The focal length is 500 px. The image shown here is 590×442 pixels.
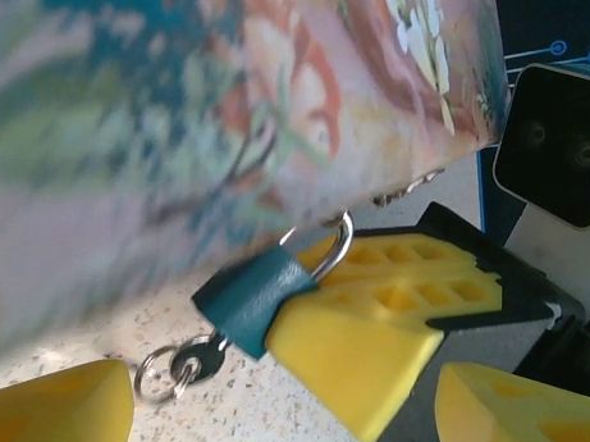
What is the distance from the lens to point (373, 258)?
5.60 inches

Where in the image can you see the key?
(202, 356)

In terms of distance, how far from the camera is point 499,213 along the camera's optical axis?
659 millimetres

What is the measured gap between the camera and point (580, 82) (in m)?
0.143

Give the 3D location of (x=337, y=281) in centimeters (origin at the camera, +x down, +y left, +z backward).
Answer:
(1.5, -1.1, -12.7)

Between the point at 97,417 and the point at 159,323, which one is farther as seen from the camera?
the point at 159,323

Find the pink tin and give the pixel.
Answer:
[187, 90]

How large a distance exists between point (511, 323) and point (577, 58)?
59.7 centimetres

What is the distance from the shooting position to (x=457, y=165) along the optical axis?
52.0cm

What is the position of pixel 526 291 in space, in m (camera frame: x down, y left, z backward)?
(0.019, -0.063, -0.139)

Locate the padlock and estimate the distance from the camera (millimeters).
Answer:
(251, 297), 114 millimeters

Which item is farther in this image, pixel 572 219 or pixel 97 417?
pixel 572 219

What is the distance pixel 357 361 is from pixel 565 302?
6.6 centimetres

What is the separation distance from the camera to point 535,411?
0.072 m

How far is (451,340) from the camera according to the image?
11.7cm

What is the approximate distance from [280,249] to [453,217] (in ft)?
0.304

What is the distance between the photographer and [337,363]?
4.68 inches

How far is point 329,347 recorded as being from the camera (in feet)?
0.388

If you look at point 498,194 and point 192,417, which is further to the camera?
point 498,194

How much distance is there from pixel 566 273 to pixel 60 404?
0.493ft
